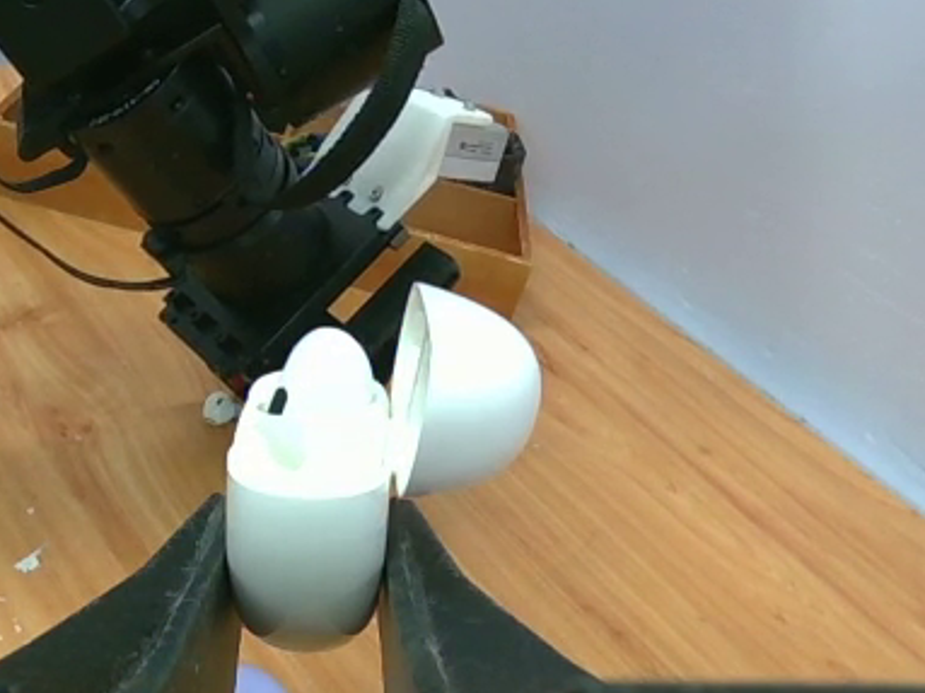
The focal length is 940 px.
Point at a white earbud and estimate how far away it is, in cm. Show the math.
Position in the image: (324, 445)
Endpoints: (235, 588), (484, 308)
Size in the image = √((484 − 235)² + (588 − 308)²) = 375 px
Actual size ≈ 4.7 cm
Depth = focal length × actual size / size in the image = 940 × 4.7 / 375 = 11.8 cm
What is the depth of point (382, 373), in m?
0.385
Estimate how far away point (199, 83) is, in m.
0.298
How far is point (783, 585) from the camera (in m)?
0.481
